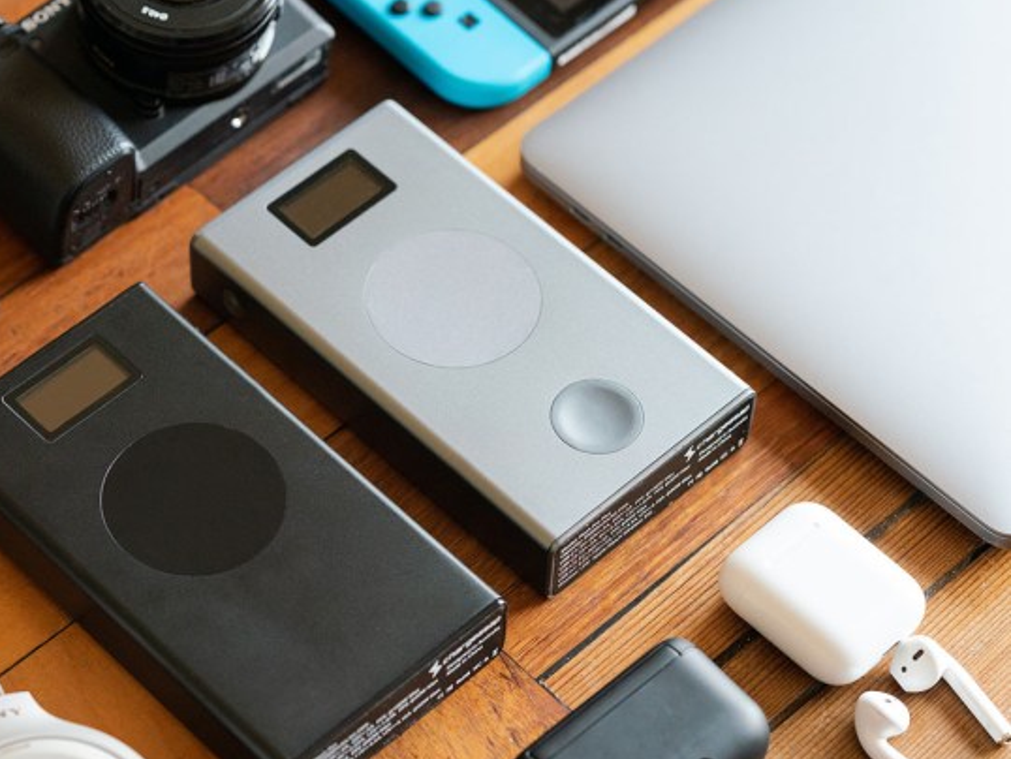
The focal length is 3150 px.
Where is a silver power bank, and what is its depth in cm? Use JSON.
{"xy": [480, 339], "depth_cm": 87.9}
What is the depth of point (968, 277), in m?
0.887
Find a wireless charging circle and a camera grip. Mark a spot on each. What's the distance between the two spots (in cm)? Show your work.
Wireless charging circle: pixel (194, 498), depth ~ 85.1 cm
Camera grip: pixel (27, 139), depth ~ 90.4 cm
Gap across the image ~ 11.3 cm
Depth gap = 90.4 - 85.1 = 5.3 cm
Distance = sqrt(gap across the image**2 + depth gap**2) = sqrt(11.3**2 + 5.3**2) = 12.5 cm
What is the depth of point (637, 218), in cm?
91.3
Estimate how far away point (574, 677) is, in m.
0.861
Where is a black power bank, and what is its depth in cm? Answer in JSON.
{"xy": [218, 545], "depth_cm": 84.1}
